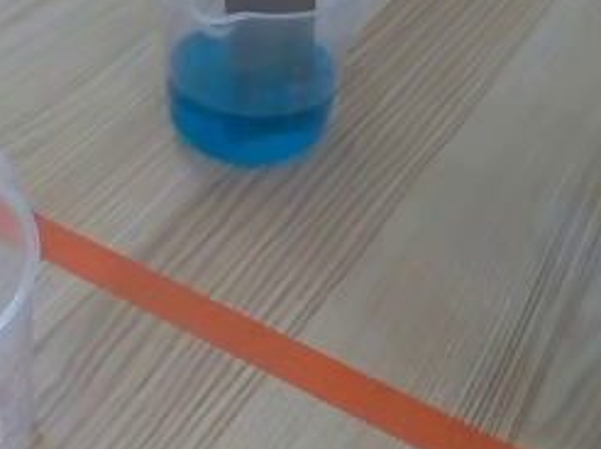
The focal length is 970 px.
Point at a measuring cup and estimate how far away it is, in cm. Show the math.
Pixel: (250, 76)
Endpoints: (169, 40), (348, 40)
Size in pixels = 348 - 169 = 179 px
True size ≈ 7.6 cm
Depth = focal length × true size / size in pixels = 970 × 7.6 / 179 = 41.2 cm
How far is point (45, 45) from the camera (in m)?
0.513
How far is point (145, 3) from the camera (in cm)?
55.0
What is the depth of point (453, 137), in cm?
47.2
